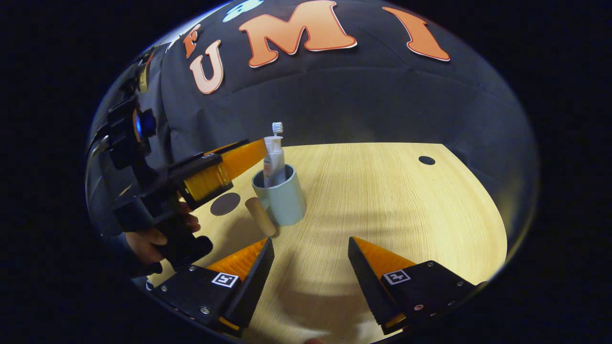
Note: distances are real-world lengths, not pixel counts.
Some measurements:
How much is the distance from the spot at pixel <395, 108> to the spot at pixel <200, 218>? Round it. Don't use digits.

seventy centimetres

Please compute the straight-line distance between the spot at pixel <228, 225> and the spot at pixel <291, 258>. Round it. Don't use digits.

eighteen centimetres

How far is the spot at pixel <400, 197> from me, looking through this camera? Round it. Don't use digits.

twenty-eight centimetres

